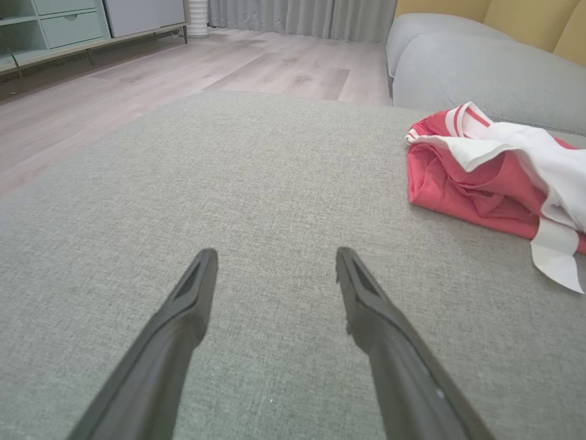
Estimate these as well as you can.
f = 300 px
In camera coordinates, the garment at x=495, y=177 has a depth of 18.8 centimeters.
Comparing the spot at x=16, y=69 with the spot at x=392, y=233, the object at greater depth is the spot at x=16, y=69.
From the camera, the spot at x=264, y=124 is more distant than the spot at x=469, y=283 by 15.7 centimeters.
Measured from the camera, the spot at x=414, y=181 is 23.0 centimeters away.
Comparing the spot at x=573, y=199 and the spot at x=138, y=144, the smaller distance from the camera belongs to the spot at x=573, y=199.
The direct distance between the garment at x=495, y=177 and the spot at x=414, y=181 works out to 5.3 centimeters.
